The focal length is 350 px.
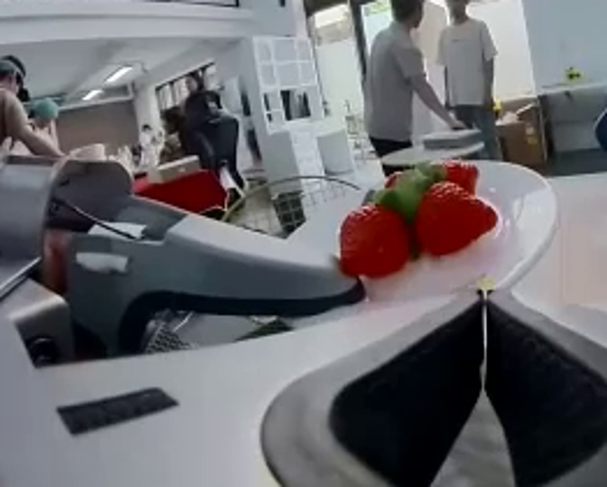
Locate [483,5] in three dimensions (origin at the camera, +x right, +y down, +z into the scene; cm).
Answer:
(196.9, -286.3, 320.4)

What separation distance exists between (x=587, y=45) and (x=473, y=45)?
183.5 cm

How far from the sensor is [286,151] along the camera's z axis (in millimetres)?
4198

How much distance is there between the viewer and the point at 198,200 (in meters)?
2.031

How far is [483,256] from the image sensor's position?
13.9 centimetres

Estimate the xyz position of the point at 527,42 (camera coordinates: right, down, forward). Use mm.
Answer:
(2436, -2268, 2997)

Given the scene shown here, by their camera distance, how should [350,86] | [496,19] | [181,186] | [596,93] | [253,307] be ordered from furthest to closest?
[350,86] > [496,19] > [596,93] > [181,186] > [253,307]

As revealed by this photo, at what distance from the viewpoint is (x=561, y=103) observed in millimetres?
2760

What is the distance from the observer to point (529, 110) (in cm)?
275.0

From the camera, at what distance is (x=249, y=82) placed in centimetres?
422.8

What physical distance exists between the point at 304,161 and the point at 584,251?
3928 millimetres

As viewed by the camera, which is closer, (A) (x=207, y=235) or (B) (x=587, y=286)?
(A) (x=207, y=235)

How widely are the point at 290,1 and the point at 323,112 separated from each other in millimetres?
1915

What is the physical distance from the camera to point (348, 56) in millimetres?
4822

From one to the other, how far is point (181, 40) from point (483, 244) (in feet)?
21.712

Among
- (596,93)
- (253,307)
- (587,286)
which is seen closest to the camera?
(253,307)

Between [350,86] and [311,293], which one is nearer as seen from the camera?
[311,293]

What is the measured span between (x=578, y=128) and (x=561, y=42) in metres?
1.023

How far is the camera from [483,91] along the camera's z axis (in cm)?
214.0

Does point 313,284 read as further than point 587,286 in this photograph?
No

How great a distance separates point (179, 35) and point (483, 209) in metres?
6.110

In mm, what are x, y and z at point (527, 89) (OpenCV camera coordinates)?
(2537, -1750, 3263)

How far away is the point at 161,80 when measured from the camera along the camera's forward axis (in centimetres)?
770.0
